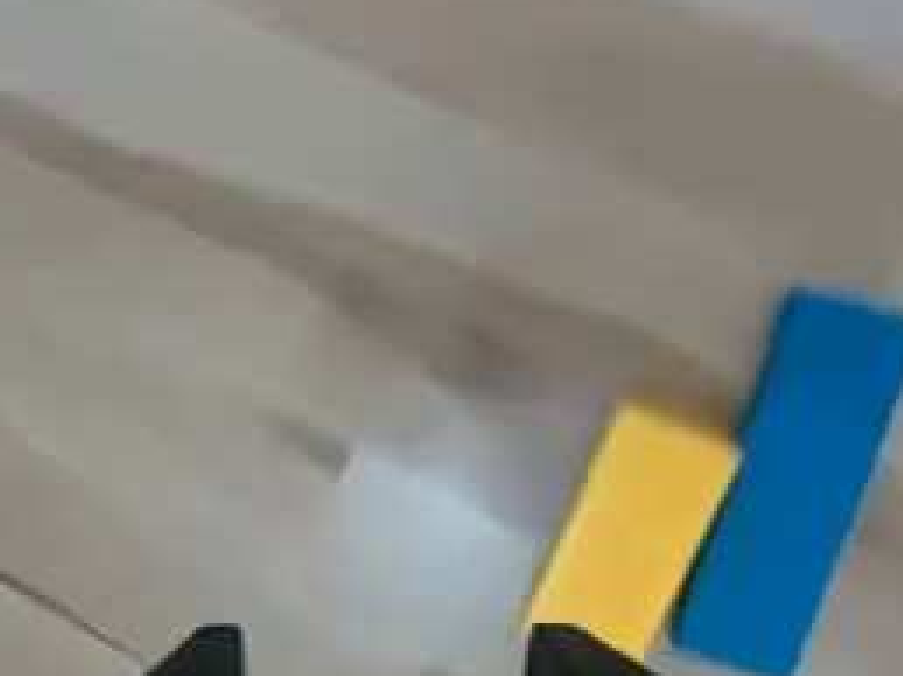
**Question:** When a scanner sweeps this picture from top to bottom, does it reach the yellow block at pixel (663, 467) earlier than the blue block at pixel (841, 355)?
**Answer:** No.

**Question:** After the wrist spins the camera half a turn around its viewing axis, where would the blue block at pixel (841, 355) be relative to the yellow block at pixel (663, 467): left or right?
**Answer:** Left.

**Question:** If a crop box centered on the yellow block at pixel (663, 467) were slid until it was centered on the blue block at pixel (841, 355), would it slide right or left?
**Answer:** Right.

